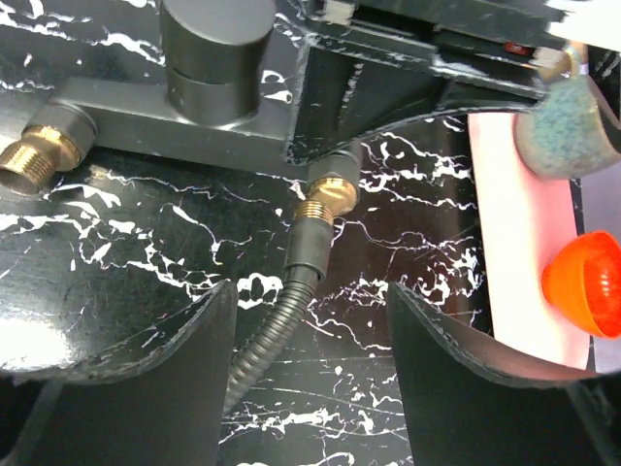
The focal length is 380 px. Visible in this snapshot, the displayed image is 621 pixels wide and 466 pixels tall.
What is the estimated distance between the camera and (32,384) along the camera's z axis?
0.043 m

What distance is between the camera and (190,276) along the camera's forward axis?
255 mm

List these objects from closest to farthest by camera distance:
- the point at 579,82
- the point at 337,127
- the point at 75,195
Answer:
1. the point at 337,127
2. the point at 75,195
3. the point at 579,82

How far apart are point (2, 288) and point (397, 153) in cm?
32.1

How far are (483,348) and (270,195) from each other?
232mm

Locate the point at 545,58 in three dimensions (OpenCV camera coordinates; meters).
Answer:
(0.085, -0.066, 0.139)

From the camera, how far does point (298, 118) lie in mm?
179

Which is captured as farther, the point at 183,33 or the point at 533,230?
the point at 533,230

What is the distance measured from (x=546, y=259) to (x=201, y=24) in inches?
17.33

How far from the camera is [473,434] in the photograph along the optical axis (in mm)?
66

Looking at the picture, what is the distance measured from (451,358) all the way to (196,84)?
162 mm

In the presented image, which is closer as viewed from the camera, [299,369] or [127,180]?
[127,180]

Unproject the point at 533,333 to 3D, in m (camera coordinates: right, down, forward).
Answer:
(0.238, 0.105, 0.410)

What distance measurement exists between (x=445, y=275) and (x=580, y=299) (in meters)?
0.128

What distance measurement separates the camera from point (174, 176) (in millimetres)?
258

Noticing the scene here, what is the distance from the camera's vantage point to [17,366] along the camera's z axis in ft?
0.664

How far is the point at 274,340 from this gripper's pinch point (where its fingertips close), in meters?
0.029

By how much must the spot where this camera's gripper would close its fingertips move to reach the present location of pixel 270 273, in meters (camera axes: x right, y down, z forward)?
(-0.031, 0.008, 0.137)

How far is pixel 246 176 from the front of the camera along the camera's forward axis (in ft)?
0.937

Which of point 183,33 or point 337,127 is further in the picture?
point 337,127

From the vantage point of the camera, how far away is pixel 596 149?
371mm

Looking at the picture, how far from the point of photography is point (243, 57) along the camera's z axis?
0.167m

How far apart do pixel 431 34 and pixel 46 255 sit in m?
0.227

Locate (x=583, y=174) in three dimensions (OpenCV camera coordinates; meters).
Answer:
(0.290, -0.068, 0.405)

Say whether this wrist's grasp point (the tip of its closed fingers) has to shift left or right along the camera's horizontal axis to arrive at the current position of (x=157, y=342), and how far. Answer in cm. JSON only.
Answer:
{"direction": "left", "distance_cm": 3.4}

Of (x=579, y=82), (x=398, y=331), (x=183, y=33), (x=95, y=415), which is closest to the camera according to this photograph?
(x=95, y=415)

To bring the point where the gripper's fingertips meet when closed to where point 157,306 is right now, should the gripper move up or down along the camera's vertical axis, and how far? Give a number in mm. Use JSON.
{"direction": "down", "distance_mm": 25}
